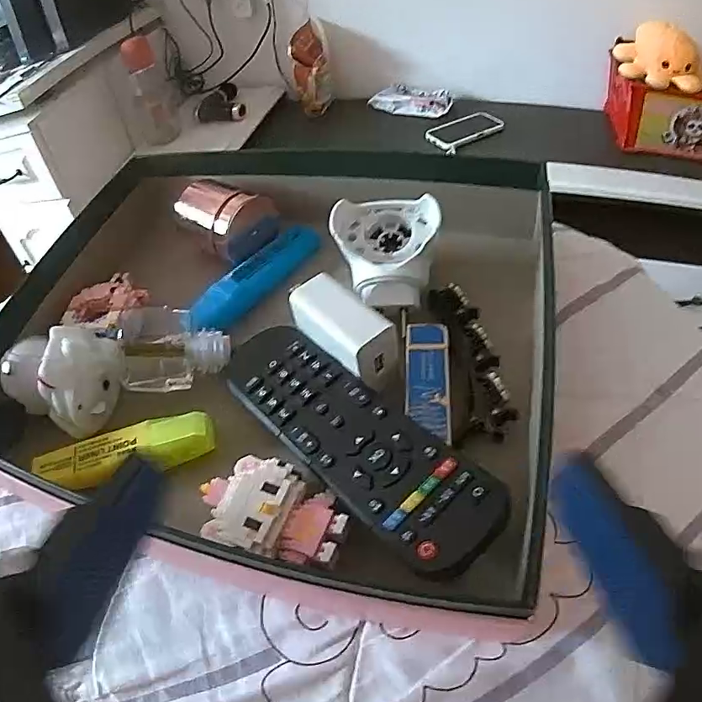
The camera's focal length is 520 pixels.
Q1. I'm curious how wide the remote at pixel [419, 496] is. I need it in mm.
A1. 45 mm

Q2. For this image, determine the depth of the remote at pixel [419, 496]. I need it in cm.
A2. 17.7 cm

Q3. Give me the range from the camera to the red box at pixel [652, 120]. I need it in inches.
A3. 34.4 in

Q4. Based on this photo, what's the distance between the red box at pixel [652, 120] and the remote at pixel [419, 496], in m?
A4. 1.019 m

